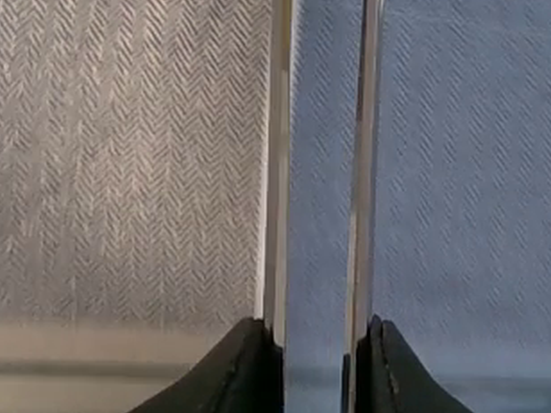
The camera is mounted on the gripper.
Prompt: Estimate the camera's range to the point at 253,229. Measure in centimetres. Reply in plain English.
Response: 23.3 centimeters, roughly.

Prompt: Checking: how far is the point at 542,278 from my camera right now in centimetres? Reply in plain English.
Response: Roughly 24.1 centimeters from the viewpoint.

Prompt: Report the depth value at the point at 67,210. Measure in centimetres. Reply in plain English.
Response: Around 22.8 centimeters.

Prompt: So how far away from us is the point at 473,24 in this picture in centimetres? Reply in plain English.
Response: I'd say 24.4 centimeters.

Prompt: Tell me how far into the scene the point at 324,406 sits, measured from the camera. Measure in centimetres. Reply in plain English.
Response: The camera is 23.1 centimeters from the point at 324,406.

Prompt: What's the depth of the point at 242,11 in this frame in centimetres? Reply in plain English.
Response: It's 23.7 centimeters away.

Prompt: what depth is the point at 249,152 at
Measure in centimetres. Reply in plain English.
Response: Looks like 23.4 centimeters.

